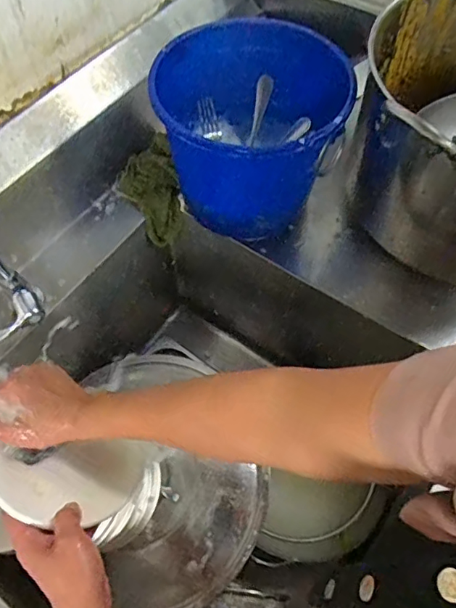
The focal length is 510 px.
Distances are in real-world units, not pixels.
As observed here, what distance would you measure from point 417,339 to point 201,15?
0.52 metres

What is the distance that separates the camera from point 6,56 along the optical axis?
1.773ft

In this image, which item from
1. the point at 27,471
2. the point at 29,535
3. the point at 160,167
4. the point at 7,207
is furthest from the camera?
the point at 160,167

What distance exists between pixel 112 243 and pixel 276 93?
0.918ft

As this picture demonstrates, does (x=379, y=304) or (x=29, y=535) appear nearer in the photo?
(x=29, y=535)

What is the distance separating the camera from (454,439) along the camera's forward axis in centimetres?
25.1

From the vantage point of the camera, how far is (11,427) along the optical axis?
0.46 metres

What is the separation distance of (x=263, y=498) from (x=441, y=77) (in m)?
0.58

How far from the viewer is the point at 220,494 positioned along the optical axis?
23.90 inches

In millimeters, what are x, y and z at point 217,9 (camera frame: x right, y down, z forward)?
(-15, -409, 736)

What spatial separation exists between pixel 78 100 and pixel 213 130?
170 millimetres

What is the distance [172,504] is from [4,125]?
473 millimetres

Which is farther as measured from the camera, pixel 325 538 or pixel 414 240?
pixel 414 240

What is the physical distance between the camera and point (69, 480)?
0.48 metres

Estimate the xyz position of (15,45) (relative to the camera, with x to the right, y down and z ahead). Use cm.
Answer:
(-22.1, -26.7, 54.3)

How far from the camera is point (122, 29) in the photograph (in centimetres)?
65.8

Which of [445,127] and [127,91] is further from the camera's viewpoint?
[445,127]

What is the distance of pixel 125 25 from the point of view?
0.66 meters

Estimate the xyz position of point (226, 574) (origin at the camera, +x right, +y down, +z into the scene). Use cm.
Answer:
(-0.2, 31.3, 57.7)

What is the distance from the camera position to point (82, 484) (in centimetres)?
47.4

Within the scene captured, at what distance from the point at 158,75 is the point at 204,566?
57.4 centimetres

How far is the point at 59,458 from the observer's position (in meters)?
0.49

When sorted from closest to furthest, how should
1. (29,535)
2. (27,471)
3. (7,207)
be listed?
(29,535) → (27,471) → (7,207)
